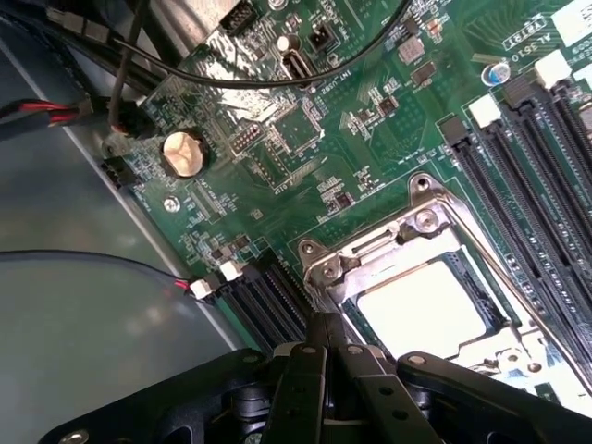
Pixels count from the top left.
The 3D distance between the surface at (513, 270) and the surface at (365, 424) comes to 99mm.
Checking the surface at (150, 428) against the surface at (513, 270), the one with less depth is the surface at (150, 428).
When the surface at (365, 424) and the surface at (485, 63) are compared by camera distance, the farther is the surface at (485, 63).
